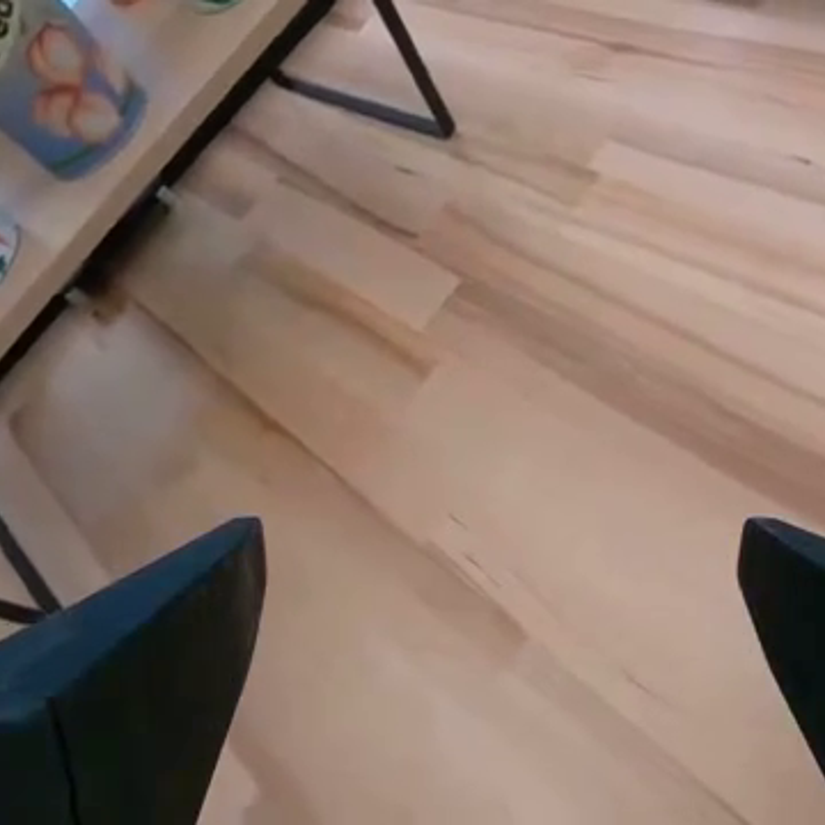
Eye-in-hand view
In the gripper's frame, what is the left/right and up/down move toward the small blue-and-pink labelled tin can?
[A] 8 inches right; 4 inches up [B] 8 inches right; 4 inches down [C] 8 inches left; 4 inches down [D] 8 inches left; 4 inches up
[D]
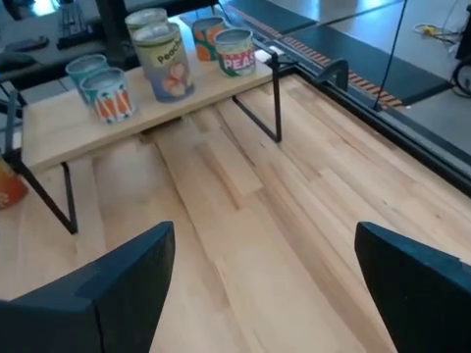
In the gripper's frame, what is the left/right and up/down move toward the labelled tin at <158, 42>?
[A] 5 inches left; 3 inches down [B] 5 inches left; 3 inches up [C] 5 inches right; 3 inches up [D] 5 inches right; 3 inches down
[B]
